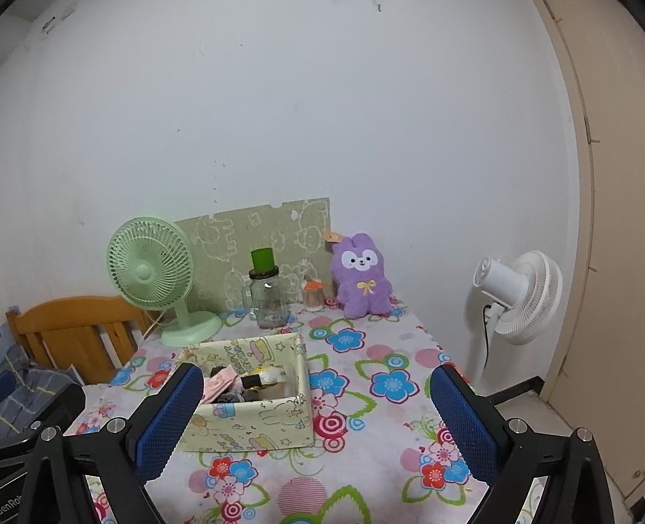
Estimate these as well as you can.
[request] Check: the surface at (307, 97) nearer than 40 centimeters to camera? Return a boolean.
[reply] false
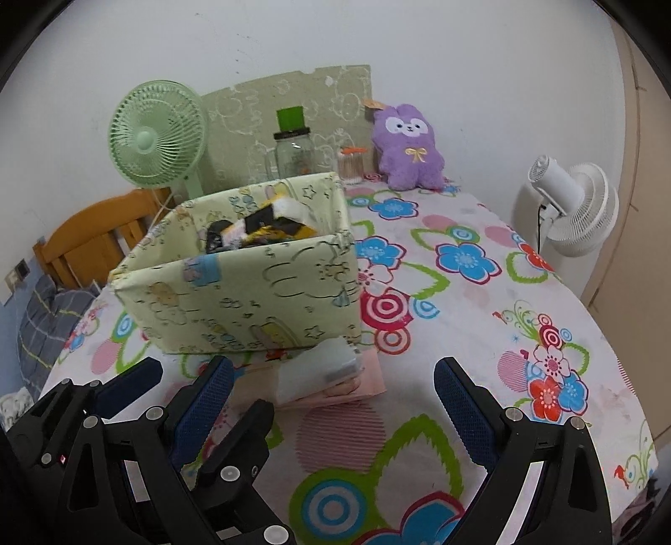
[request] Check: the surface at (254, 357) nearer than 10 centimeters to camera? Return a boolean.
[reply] false
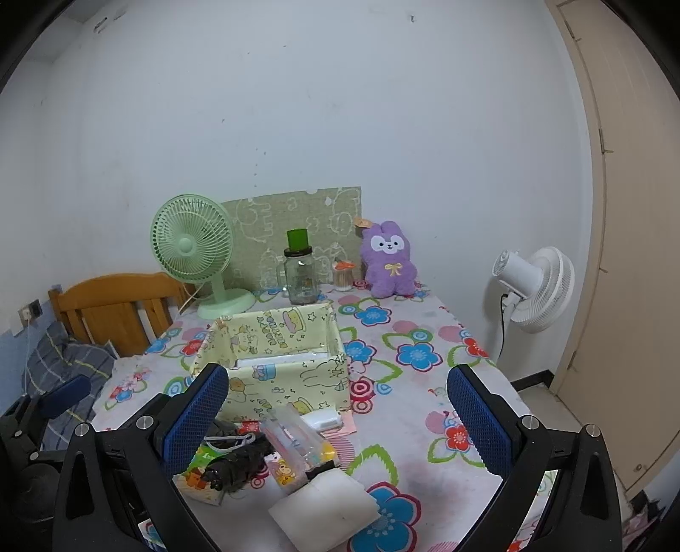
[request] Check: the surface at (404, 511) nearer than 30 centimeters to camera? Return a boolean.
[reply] true
